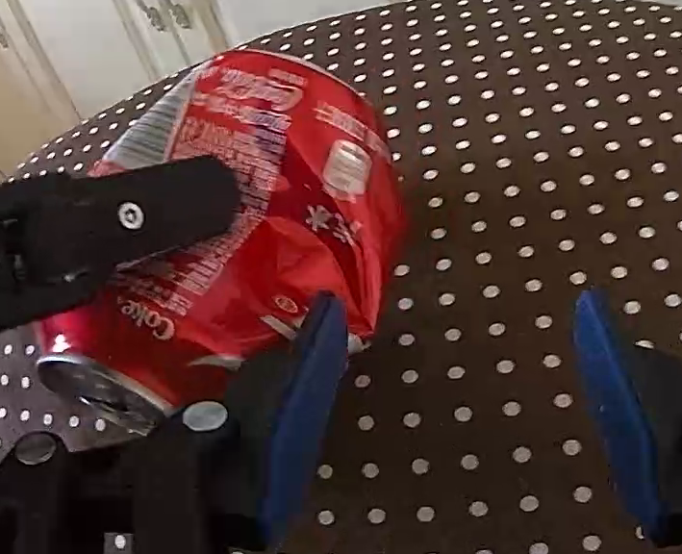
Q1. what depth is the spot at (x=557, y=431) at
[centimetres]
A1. Looks like 12.4 centimetres.

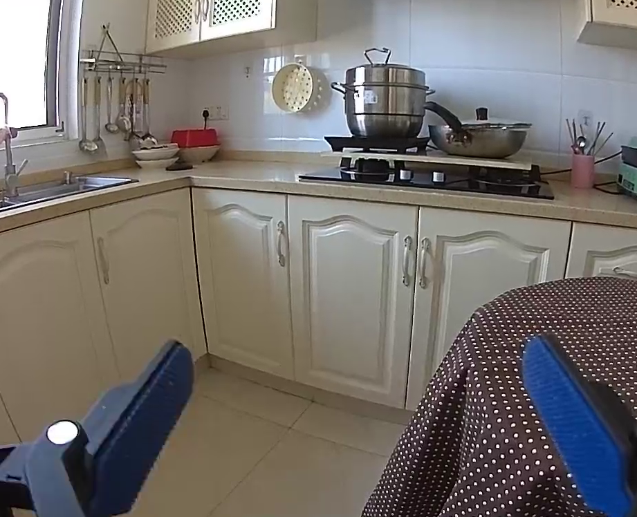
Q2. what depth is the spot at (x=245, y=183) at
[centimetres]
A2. Looks like 126.5 centimetres.

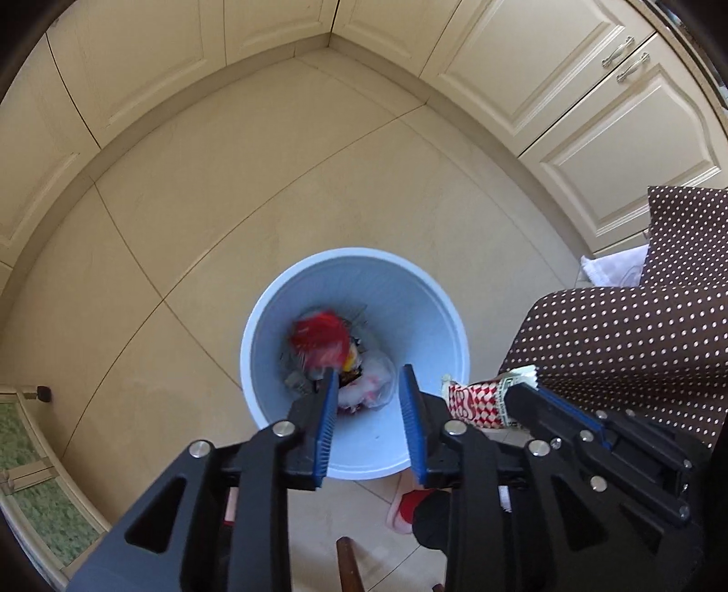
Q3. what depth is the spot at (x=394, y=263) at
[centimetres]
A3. Looks like 29.6 centimetres.

